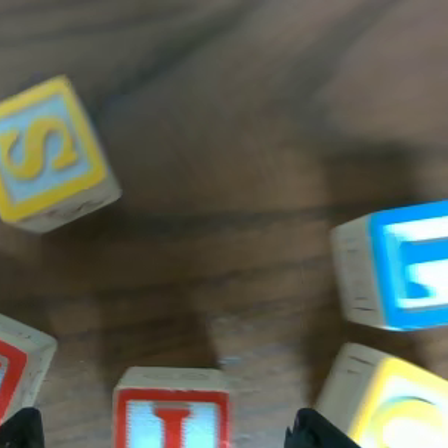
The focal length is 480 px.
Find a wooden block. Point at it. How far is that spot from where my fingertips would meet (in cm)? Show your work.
Where the fingertips would meet: at (157, 436), depth ≈ 9.5 cm
Wooden block: at (169, 399), depth ≈ 12.1 cm
Forward = object depth − fingertip depth = 12.1 − 9.5 = 2.6 cm
Right of the fingertips ≈ 0.3 cm
Down from the fingertips ≈ 0.0 cm
Distance = √(forward² + right² + down²) = √(2.6² + 0.3² + 0.0²) = 2.6 cm
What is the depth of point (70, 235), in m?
0.155
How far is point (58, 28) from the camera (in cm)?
15.8
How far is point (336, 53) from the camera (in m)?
0.154
